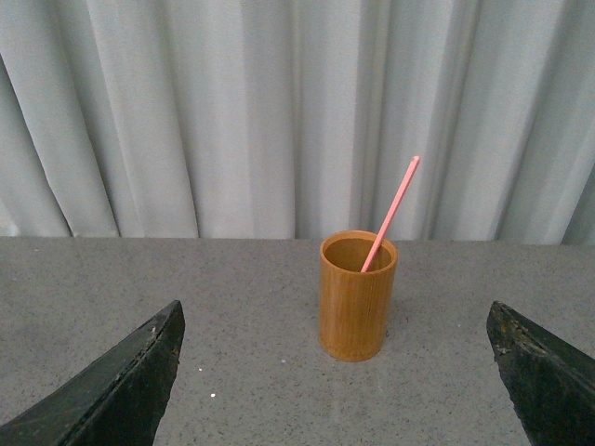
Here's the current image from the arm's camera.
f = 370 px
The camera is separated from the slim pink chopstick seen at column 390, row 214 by 408 millimetres.
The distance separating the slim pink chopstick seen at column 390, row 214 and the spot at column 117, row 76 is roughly 412 millimetres.
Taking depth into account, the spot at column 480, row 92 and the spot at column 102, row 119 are 587 millimetres apart.
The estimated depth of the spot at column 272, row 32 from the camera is 491 millimetres.
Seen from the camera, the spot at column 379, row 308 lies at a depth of 396 millimetres.
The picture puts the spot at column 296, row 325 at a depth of 477 millimetres.
